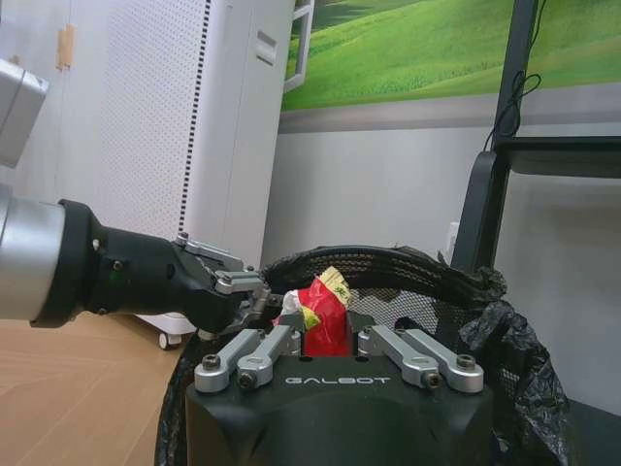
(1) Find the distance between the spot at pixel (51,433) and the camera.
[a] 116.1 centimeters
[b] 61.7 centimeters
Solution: b
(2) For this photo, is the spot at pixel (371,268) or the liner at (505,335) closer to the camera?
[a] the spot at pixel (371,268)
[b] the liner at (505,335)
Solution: b
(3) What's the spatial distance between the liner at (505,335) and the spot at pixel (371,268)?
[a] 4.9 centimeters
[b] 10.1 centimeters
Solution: b
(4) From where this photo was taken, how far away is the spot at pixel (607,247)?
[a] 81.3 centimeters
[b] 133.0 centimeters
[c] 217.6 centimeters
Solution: a
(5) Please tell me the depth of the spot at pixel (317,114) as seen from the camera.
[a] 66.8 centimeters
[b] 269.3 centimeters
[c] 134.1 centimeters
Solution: c
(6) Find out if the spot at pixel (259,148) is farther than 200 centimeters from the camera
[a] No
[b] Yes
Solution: a
